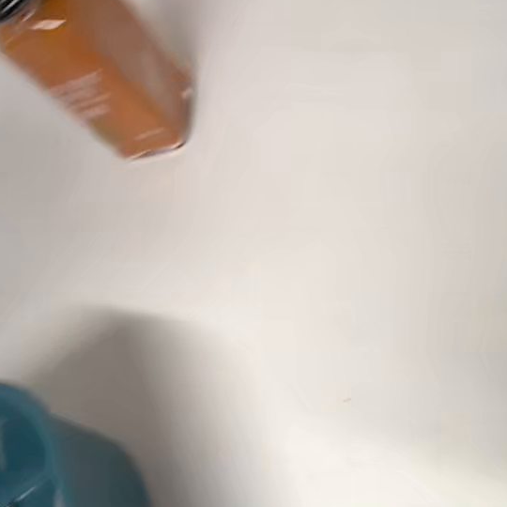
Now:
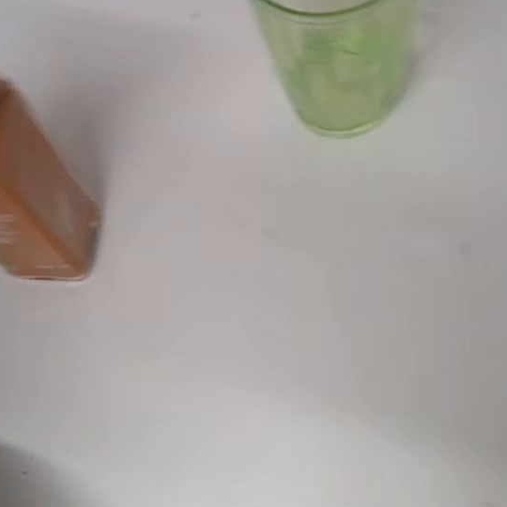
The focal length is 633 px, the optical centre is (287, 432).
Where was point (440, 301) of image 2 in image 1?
out of view
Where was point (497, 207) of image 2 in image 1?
out of view
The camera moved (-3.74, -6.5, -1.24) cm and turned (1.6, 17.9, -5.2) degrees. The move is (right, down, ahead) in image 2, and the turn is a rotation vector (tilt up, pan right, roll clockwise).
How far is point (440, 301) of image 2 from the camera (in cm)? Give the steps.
Match in image 1: out of view, so can't triangulate
Estimated depth: about 27.7 cm
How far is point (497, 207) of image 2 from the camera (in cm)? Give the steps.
Match in image 1: out of view, so can't triangulate
Estimated depth: about 28.4 cm
